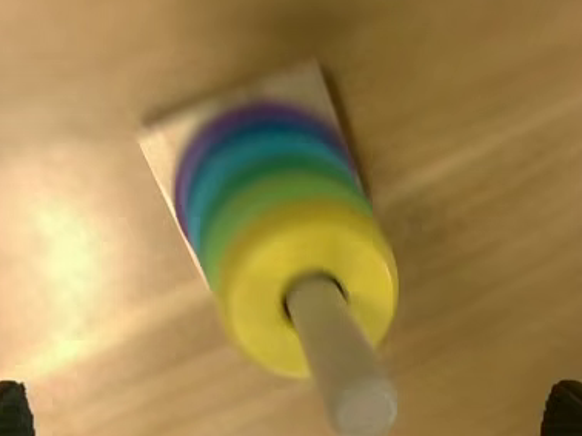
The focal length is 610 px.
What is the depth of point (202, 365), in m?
0.311
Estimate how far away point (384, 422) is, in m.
0.112
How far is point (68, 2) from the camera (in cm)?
25.4
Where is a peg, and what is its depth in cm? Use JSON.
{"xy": [344, 364], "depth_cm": 11.7}
